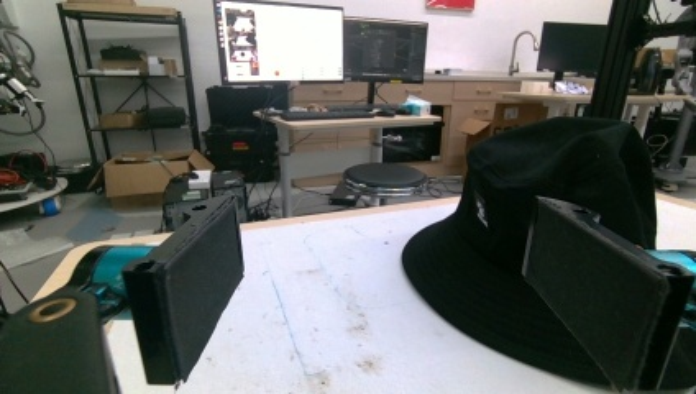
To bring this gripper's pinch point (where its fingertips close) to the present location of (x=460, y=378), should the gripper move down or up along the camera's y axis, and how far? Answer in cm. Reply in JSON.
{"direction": "down", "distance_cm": 11.4}

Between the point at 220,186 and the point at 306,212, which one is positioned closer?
the point at 220,186

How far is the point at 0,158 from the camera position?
7.696 feet

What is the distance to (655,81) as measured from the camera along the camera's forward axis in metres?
3.06

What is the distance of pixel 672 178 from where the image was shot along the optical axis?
294.4 cm

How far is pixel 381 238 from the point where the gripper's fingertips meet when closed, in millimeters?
333

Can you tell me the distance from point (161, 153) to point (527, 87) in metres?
2.67

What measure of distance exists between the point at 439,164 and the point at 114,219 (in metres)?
2.42

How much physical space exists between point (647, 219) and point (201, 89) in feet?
10.29

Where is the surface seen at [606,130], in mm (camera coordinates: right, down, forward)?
(213, -55, 292)

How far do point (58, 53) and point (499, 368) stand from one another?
11.172ft

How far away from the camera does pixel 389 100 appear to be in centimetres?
275.4

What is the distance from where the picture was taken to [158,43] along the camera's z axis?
2746 millimetres

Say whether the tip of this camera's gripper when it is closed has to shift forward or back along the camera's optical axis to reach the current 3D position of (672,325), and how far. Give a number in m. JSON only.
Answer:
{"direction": "back", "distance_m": 0.053}

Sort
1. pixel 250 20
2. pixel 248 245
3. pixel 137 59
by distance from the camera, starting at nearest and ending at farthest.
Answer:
pixel 248 245 → pixel 250 20 → pixel 137 59

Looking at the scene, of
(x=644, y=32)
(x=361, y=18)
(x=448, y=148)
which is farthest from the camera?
(x=448, y=148)

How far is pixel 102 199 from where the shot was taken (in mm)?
2509

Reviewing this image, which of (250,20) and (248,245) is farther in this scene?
(250,20)

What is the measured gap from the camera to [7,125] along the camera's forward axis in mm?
2531

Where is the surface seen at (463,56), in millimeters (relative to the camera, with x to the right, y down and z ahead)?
(1126, -1370, 3465)

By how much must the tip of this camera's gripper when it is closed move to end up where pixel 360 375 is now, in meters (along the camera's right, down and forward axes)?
(-0.001, 0.113, 0.127)

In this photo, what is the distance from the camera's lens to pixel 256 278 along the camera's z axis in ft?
1.16

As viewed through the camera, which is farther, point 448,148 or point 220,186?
point 448,148

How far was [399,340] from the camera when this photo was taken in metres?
0.27

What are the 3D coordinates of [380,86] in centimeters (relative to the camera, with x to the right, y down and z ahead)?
(24.0, -83.8, 269.4)

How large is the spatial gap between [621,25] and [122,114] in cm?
296.0

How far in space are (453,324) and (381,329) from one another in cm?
5.9
